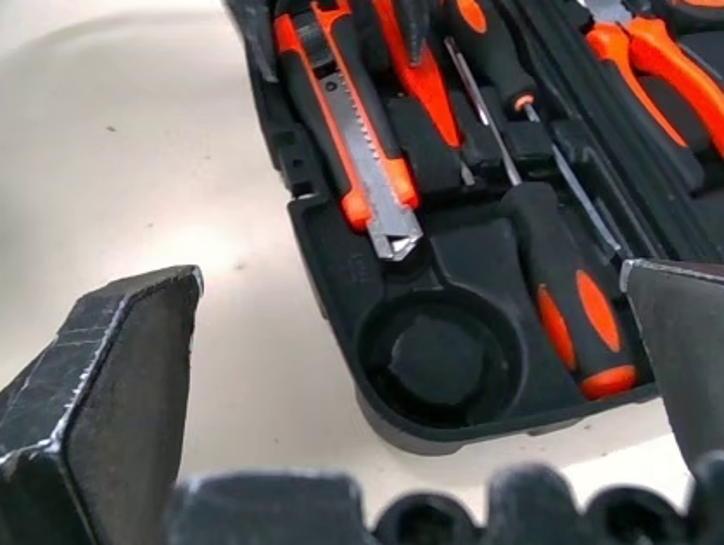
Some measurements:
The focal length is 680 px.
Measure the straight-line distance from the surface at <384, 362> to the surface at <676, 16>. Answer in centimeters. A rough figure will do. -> Roughly 23 cm.
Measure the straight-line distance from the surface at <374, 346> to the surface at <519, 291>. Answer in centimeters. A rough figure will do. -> Roughly 6 cm.
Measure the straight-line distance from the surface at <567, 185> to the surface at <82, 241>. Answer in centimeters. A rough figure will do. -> Roughly 19 cm.
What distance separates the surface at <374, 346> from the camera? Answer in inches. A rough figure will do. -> It's 9 in away.
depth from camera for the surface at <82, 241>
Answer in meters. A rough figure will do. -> Its depth is about 0.26 m.
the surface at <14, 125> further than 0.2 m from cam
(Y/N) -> Y
